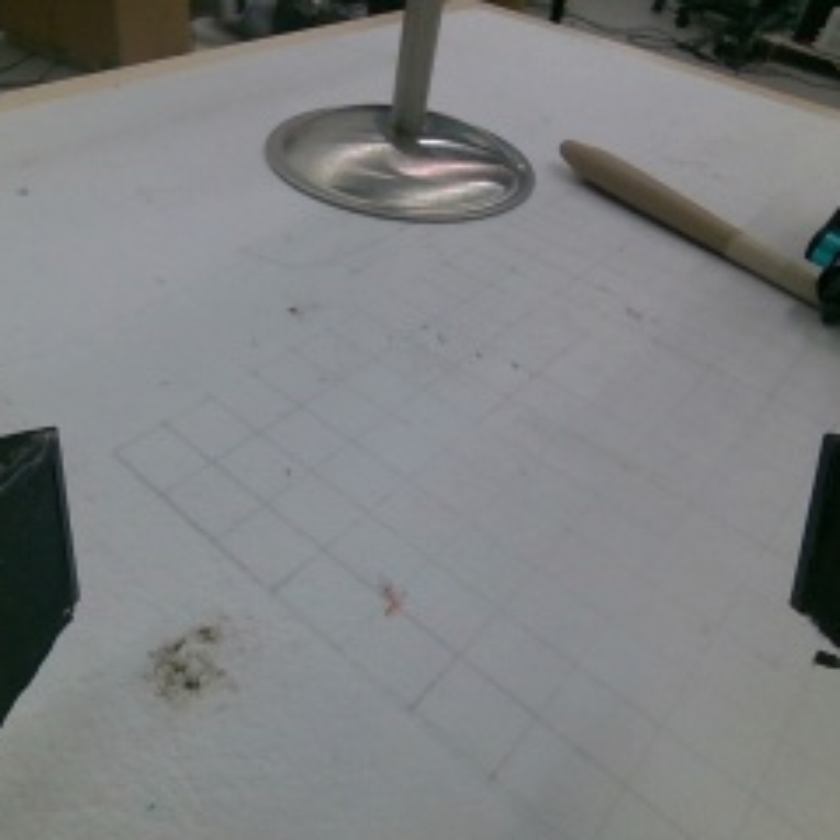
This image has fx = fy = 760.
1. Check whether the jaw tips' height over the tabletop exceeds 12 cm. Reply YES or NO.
NO.
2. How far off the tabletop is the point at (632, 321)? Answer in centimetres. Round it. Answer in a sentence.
The point at (632, 321) is 0 cm above the tabletop.
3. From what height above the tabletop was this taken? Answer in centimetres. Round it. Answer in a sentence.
The camera is 17 cm above the tabletop.
